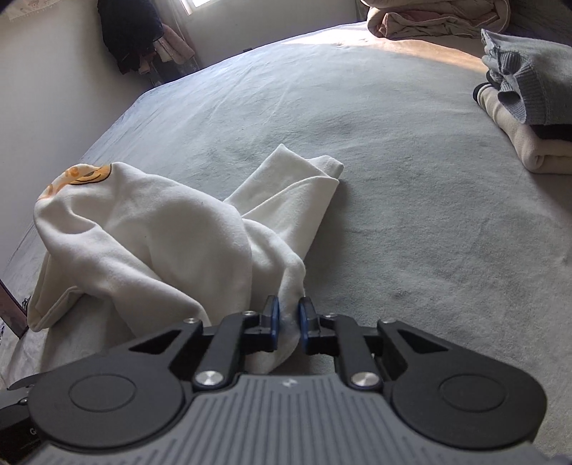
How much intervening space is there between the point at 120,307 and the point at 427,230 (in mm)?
210

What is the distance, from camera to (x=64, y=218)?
13.0 centimetres

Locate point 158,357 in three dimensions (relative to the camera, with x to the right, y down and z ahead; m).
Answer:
(-0.035, 0.033, 0.061)

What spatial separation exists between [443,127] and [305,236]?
8.67 inches

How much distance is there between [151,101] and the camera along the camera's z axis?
1.12 meters

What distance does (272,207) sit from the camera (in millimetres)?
206

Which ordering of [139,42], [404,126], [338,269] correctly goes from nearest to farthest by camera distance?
1. [338,269]
2. [404,126]
3. [139,42]

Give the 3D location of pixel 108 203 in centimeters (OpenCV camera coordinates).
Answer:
(-12.4, -2.4, 15.3)

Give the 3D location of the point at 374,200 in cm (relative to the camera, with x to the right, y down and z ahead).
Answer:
(7.6, -3.3, 22.2)

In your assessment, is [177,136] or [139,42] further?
[139,42]

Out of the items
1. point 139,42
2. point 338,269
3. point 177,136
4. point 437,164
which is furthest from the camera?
point 139,42

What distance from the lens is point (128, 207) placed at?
0.15 meters

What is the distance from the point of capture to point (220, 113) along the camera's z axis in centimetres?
50.9

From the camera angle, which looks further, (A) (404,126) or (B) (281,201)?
(A) (404,126)

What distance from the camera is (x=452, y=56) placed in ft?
1.28

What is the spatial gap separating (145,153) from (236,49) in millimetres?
2070

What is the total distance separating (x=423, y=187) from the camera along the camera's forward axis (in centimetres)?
21.1

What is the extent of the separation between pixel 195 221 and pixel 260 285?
0.170 ft

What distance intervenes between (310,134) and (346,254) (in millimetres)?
197

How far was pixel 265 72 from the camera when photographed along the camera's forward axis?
643mm

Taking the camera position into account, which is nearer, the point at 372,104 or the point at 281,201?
the point at 281,201

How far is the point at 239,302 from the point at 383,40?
2.640 ft

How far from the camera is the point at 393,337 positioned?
0.07m
